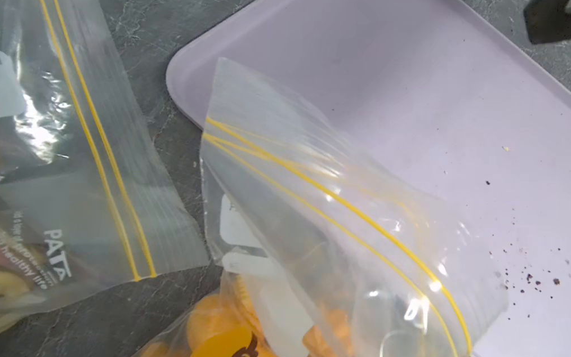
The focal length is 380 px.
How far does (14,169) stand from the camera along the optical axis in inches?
7.91

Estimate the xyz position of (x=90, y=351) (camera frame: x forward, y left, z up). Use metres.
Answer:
(0.224, 0.097, -0.085)

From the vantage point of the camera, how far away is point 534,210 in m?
0.276

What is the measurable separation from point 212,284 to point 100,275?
0.082 meters

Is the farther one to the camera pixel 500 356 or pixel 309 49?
pixel 309 49

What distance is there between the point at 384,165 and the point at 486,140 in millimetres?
102

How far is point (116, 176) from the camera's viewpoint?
0.668 feet

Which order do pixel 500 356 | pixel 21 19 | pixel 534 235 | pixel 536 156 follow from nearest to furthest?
pixel 21 19
pixel 500 356
pixel 534 235
pixel 536 156

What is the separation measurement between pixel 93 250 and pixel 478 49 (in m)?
0.347

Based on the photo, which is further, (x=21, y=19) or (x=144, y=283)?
(x=144, y=283)

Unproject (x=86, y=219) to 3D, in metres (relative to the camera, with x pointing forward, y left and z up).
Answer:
(0.183, 0.079, -0.017)

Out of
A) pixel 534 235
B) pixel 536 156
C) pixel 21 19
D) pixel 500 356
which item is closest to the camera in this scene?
pixel 21 19

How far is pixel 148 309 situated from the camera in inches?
9.21

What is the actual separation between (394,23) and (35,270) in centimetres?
31.2

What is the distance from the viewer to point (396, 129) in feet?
0.975

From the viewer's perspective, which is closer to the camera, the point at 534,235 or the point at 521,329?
the point at 521,329

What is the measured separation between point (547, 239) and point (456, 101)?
0.446ft

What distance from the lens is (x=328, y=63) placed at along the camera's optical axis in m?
0.318

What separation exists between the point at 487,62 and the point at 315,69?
173 millimetres

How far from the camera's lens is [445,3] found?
36.6 centimetres

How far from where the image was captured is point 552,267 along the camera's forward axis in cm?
25.5

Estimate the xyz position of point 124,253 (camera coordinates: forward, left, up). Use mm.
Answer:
(173, 61, -29)

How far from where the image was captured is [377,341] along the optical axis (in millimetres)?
92
